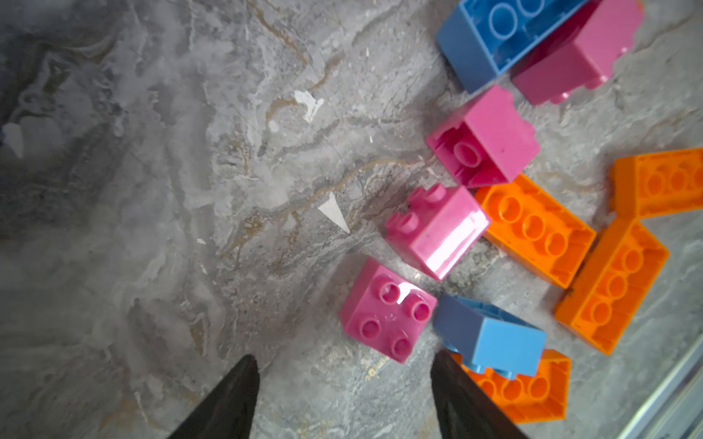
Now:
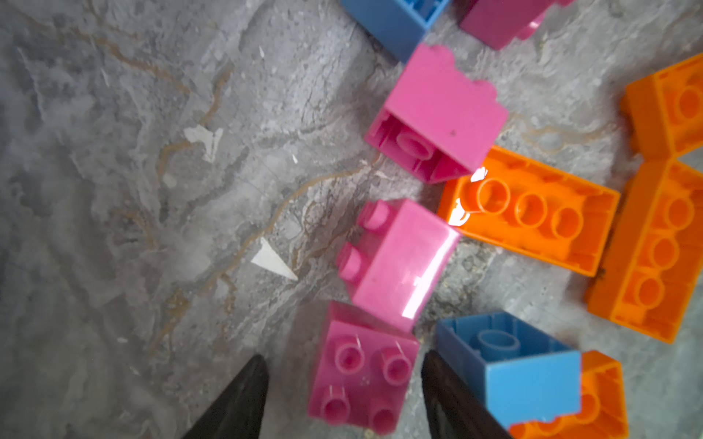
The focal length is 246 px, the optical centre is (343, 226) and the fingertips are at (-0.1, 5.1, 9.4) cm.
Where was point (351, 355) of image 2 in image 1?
[390, 291]
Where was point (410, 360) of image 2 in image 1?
[430, 308]
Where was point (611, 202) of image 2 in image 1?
[589, 238]
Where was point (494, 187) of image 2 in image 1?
[511, 203]
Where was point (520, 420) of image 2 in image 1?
[497, 366]
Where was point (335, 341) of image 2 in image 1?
[380, 279]
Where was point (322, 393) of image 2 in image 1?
[361, 316]
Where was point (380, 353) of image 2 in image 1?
[411, 297]
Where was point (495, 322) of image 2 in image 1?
[485, 307]
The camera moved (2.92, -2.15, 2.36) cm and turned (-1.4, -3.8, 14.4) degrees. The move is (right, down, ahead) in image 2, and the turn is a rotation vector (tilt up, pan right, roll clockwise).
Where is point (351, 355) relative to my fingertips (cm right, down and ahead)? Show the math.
In image 1: (390, 291)
Lens distortion: small
Corrected for the turn = (390, 291) rotated by (1.4, 3.8, -14.4) degrees = (421, 270)
Disparity in y = 270 - 355 = -85 px
Pixels from centre = 270 - 226 = 44 px
Depth = (focal length · move down - pixels from centre · move ahead) / disparity = (246 · (-2.15) - 44 · 2.36) / (-85) = (-528.9 - 103.84) / (-85) = -632.74 / (-85) = 7.4 cm
Right of the camera ≈ 0.2 cm
Down from the camera ≈ 3.6 cm
Offset = (right, down, depth) - fingertips = (0.2, 3.6, 7.4) - (-0.1, 5.1, 9.4) = (0.3, -1.5, -2.0) cm
Between the fingers? no
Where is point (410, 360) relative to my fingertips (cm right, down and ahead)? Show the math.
In image 1: (430, 308)
Lens distortion: small
Corrected for the turn = (430, 308) rotated by (1.4, 3.8, -14.4) degrees = (466, 277)
Disparity in y = 277 - 360 = -83 px
Pixels from centre = 277 - 226 = 51 px
Depth = (focal length · move down - pixels from centre · move ahead) / disparity = (246 · (-2.15) - 51 · 2.36) / (-83) = (-528.9 - 120.36) / (-83) = -649.26 / (-83) = 7.8 cm
Right of the camera ≈ 2.1 cm
Down from the camera ≈ 4.0 cm
Offset = (right, down, depth) - fingertips = (2.1, 4.0, 7.8) - (-0.1, 5.1, 9.4) = (2.2, -1.1, -1.6) cm
Between the fingers? maybe
